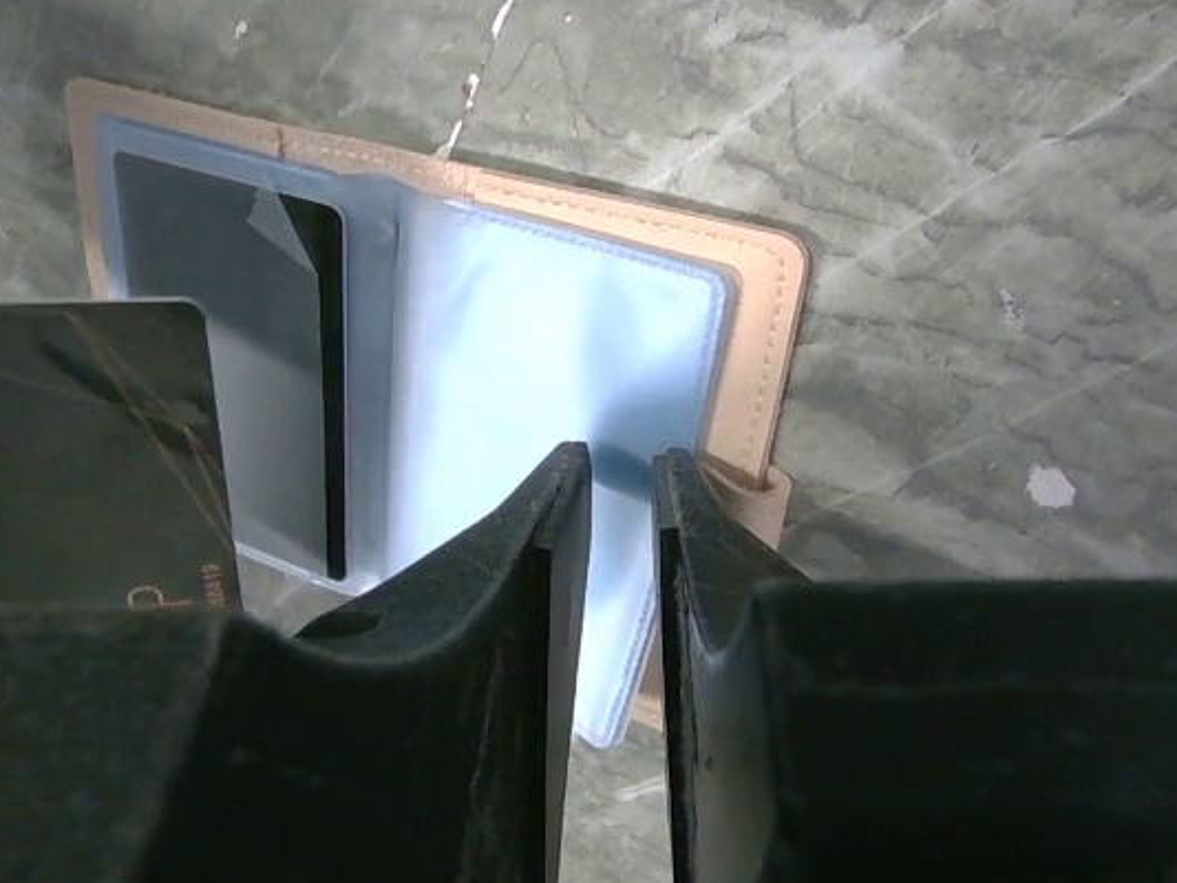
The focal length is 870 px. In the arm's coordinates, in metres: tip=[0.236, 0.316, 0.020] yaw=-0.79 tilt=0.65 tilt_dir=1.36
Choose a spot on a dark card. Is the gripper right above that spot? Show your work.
Dark card: at (76, 442)
Going straight down, the gripper lands at: (650, 441)
Offset right in the image ≈ -0.076 m
Offset up in the image ≈ 0.009 m
Image right, in the arm's axes = (cos(yaw), sin(yaw)) = (cos(-0.79), sin(-0.79)) = (0.704, -0.710)
Image up, in the arm's axes = (-sin(yaw), cos(yaw)) = (0.710, 0.704)
Move = offset right × image right + offset up × image up = -0.076 × (0.704, -0.710) + 0.009 × (0.710, 0.704) = (-0.047, 0.060) m
Target = tip + move = (0.236, 0.316) + (-0.047, 0.060) = (0.189, 0.376) m
Distance to move = √((-0.047)² + 0.060²) = 0.076 m
Lined up (within 0.02 m)? 0.076 ≥ 0.02, so no
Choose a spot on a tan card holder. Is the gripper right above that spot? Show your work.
Tan card holder: at (767, 263)
Going straight down, the gripper lands at: (650, 441)
Offset right in the image ≈ 0.018 m
Offset up in the image ≈ 0.033 m
Image right, in the arm's axes = (cos(yaw), sin(yaw)) = (cos(-0.79), sin(-0.79)) = (0.704, -0.710)
Image up, in the arm's axes = (-sin(yaw), cos(yaw)) = (0.710, 0.704)
Move = offset right × image right + offset up × image up = 0.018 × (0.704, -0.710) + 0.033 × (0.710, 0.704) = (0.036, 0.010) m
Target = tip + move = (0.236, 0.316) + (0.036, 0.010) = (0.272, 0.326) m
Distance to move = √(0.036² + 0.010²) = 0.037 m
Lined up (within 0.02 m)? 0.037 ≥ 0.02, so no
